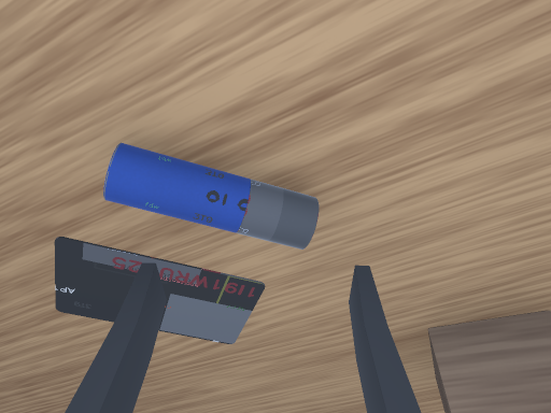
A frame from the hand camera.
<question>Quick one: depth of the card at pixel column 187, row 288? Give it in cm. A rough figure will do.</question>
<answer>approx. 18 cm</answer>
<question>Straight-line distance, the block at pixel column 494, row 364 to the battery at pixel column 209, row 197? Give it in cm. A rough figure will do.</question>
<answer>approx. 14 cm</answer>
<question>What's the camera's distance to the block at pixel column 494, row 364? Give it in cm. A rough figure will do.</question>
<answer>approx. 18 cm</answer>
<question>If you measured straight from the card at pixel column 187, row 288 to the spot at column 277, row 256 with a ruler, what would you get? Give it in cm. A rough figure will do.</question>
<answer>approx. 4 cm</answer>
